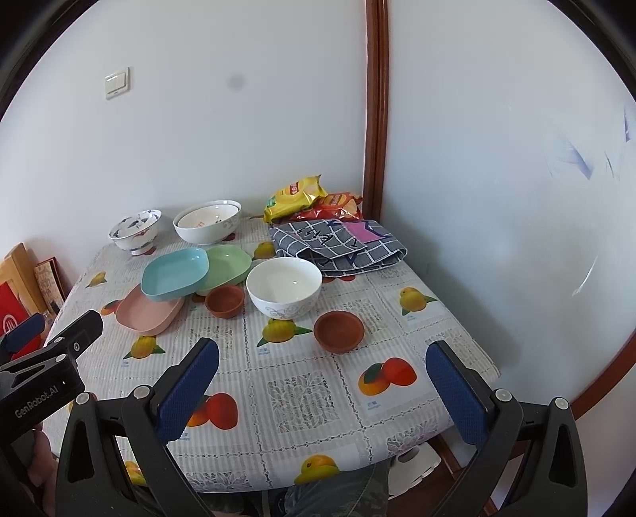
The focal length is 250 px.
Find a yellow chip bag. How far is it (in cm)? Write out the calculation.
Position in the image: (299, 196)
Endpoints: (264, 212), (320, 185)
Size in the image = √((320 - 264)² + (212 - 185)²) = 62 px
Physical size ≈ 16.8 cm
Depth = focal length · physical size / size in the image = 250 · 16.8 / 62 = 67.7 cm
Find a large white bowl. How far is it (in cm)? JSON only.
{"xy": [129, 239], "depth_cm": 48.4}
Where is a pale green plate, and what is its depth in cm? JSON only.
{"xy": [230, 264], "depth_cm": 51.5}
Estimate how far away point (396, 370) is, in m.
0.32
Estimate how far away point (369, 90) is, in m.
0.61
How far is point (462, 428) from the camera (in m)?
0.07
